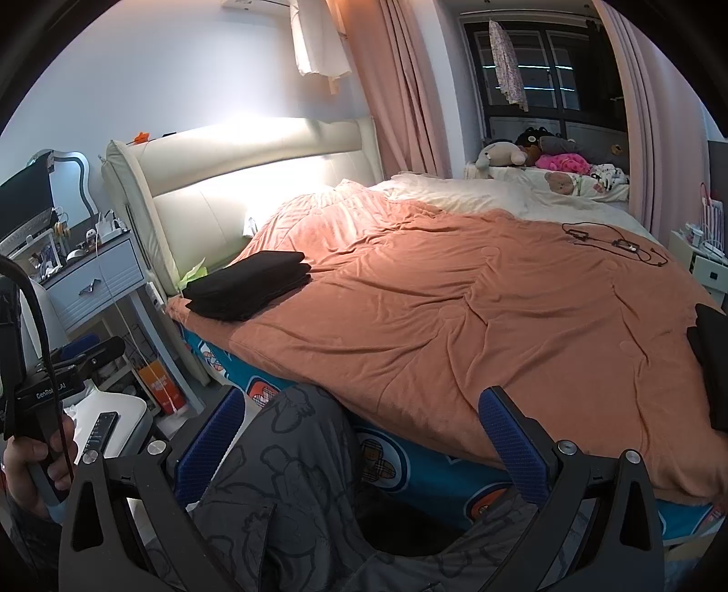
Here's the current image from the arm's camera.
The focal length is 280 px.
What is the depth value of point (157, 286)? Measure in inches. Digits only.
30.3
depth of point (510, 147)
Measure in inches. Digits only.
51.2
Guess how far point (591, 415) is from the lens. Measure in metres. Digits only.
0.209
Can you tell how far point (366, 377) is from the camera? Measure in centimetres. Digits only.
34.0
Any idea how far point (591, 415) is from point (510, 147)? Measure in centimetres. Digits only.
164.1
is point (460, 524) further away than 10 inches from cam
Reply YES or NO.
YES
